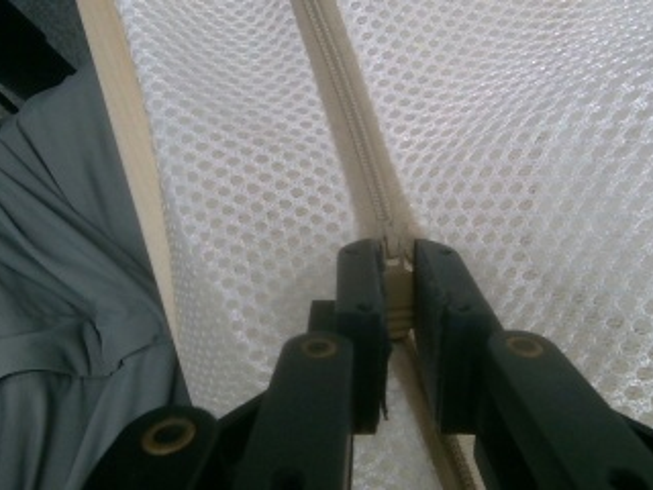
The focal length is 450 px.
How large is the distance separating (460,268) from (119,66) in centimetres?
15.2

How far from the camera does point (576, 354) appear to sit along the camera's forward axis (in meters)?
0.116

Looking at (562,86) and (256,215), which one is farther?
(562,86)

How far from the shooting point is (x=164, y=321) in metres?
0.224

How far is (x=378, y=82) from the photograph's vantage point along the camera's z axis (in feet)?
0.451

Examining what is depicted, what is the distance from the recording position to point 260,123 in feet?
0.360

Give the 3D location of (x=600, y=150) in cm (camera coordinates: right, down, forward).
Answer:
(7.8, -2.7, 12.0)

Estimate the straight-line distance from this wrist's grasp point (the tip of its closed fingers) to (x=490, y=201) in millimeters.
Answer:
42

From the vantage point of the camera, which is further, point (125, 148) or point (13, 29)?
point (13, 29)

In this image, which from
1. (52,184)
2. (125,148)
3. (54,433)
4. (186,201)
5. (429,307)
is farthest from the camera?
(52,184)

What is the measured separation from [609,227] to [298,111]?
0.091m

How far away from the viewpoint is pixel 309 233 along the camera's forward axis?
0.100 m

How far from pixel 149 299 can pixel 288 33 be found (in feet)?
0.510

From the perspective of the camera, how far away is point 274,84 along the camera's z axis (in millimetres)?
117

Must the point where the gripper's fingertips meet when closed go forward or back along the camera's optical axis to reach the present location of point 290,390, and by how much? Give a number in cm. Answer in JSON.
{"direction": "back", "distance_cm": 5.3}

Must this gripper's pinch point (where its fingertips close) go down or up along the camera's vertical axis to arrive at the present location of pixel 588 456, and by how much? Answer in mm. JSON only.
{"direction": "down", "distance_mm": 17}

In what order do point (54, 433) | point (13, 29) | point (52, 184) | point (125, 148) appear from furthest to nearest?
point (13, 29), point (52, 184), point (54, 433), point (125, 148)

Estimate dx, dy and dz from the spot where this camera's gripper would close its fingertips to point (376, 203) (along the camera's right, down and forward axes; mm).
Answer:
(-4, -16, -13)

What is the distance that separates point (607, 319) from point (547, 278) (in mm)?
19

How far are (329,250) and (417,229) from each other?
0.027 m

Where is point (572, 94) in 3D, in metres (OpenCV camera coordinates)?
(0.073, -0.044, 0.126)

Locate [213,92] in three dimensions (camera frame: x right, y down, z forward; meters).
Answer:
(-0.028, -0.038, 0.113)

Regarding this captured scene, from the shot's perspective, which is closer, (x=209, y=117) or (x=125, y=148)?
(x=209, y=117)

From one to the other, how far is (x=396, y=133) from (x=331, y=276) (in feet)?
0.198

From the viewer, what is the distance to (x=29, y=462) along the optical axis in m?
0.209

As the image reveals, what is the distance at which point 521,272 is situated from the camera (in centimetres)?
12.8

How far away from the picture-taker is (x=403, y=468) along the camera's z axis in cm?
9.5
